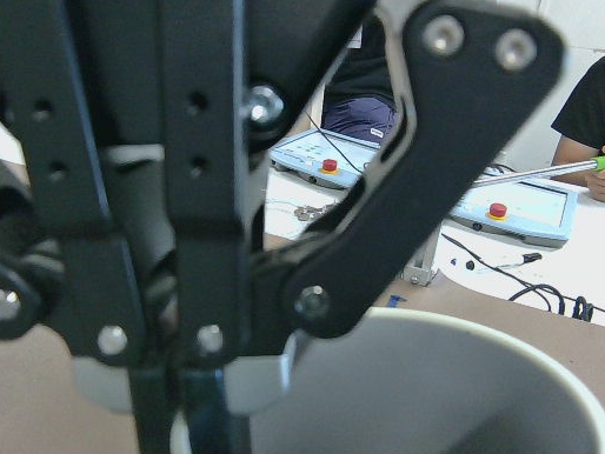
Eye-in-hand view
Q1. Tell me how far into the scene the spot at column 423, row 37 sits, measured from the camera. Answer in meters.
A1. 0.093 meters.

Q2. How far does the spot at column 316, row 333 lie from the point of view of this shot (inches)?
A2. Looks like 4.5 inches.

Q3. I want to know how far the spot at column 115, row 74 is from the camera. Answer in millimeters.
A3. 98 millimeters from the camera.

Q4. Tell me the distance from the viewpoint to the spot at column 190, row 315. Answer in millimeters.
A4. 111 millimeters or so.

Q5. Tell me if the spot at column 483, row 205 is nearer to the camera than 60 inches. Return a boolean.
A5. True

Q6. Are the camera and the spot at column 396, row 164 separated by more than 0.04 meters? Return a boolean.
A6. True

